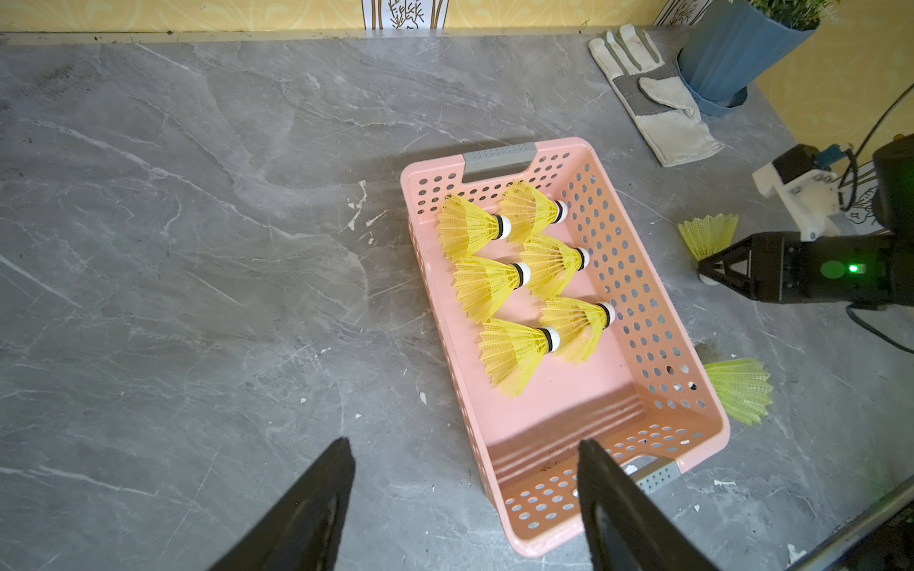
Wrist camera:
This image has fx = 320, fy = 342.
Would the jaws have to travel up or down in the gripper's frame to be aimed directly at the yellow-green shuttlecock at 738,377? You'd move down.
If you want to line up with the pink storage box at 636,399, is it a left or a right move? Looks like right.
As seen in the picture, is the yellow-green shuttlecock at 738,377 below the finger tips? No.
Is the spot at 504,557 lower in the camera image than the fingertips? Yes.
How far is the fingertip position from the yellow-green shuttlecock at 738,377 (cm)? 39.9 cm.
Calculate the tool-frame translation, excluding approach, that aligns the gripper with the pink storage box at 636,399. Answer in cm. Shift 19.1 cm right and 17.8 cm down.
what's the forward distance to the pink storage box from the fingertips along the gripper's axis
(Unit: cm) The pink storage box: 18.9 cm.
